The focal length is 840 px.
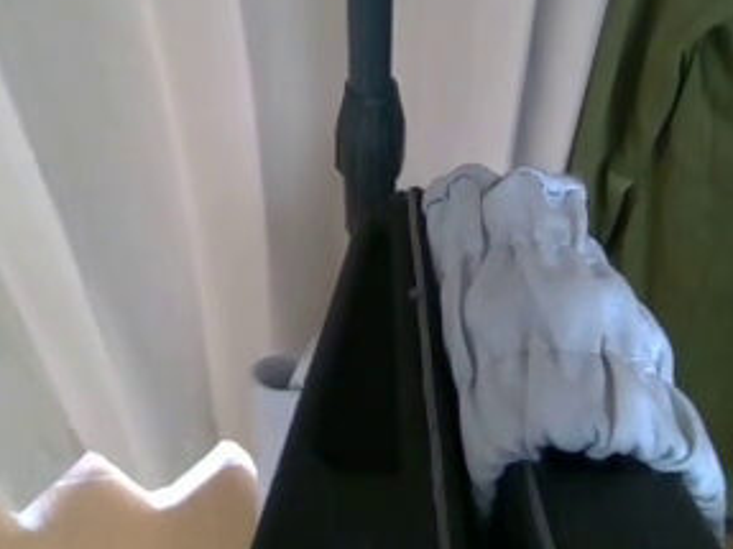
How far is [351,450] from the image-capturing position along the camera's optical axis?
0.089 m

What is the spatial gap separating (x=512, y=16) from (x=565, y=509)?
547mm

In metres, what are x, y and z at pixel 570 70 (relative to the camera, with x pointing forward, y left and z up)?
(0.616, -0.152, 0.153)

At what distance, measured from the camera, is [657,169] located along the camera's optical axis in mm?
633

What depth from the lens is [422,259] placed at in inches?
4.48

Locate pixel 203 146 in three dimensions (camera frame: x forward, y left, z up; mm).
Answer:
(715, 140, 110)

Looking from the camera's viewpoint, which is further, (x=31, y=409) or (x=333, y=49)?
(x=31, y=409)

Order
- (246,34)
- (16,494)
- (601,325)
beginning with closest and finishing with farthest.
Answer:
(601,325) → (246,34) → (16,494)

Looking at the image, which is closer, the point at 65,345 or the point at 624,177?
the point at 624,177

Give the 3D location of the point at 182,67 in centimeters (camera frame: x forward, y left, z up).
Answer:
(65.5, 14.5, 16.3)

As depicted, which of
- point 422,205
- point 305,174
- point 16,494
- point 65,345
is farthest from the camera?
point 16,494

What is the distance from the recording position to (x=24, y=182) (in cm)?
67.8

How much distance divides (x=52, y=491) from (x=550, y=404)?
1.209 meters

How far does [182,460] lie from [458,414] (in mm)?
1094

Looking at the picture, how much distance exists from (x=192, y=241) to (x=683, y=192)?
1.521ft

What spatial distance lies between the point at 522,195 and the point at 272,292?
700 millimetres

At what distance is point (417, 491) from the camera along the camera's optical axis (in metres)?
0.084

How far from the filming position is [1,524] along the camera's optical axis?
3.755 feet

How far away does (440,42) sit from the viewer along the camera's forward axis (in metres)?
0.623

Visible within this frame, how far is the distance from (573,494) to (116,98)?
63.1cm

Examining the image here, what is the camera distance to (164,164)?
73.6 cm

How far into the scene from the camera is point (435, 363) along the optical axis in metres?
0.098

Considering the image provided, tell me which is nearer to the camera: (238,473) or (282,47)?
(282,47)
